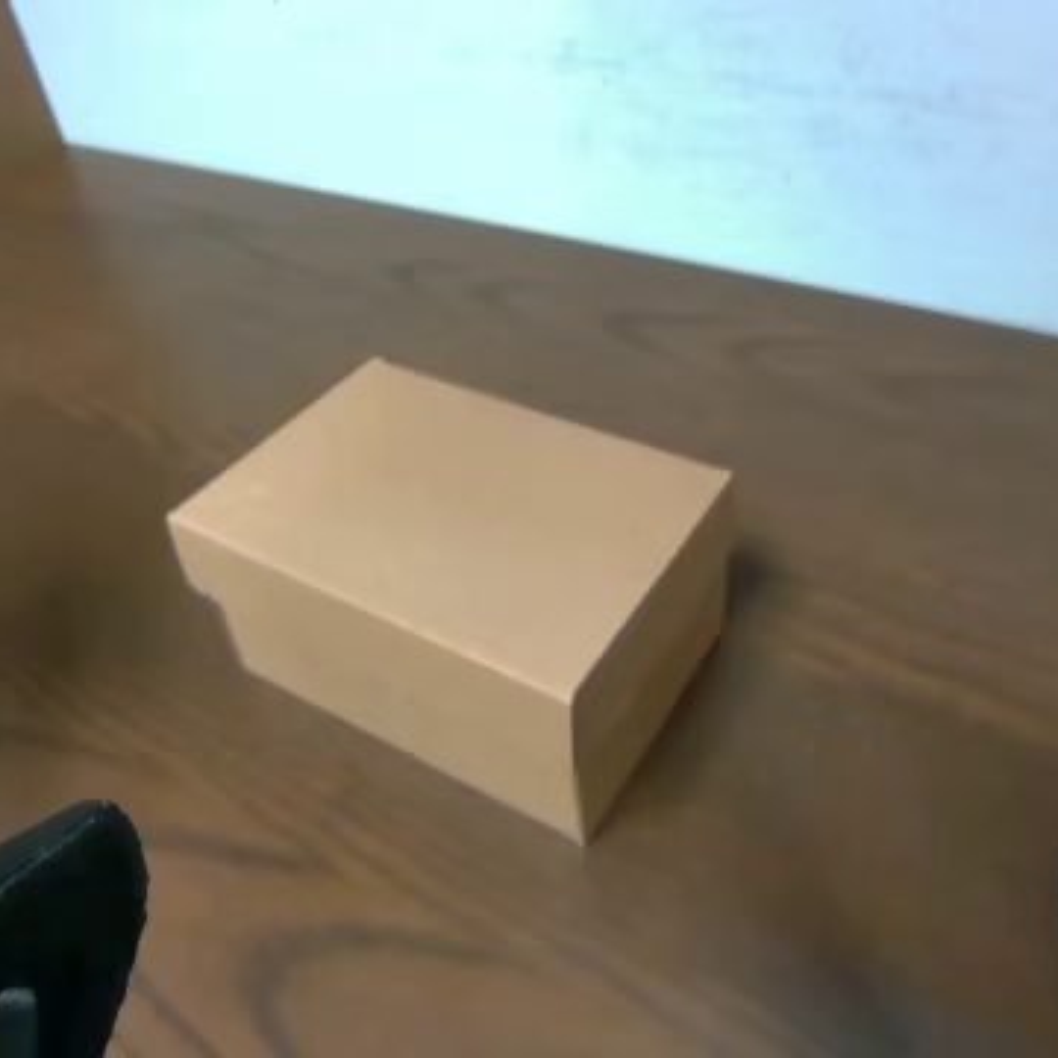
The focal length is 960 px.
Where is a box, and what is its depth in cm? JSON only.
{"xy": [456, 553], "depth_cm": 36.6}
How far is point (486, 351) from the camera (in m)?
0.662
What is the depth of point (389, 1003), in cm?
34.4
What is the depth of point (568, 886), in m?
0.374
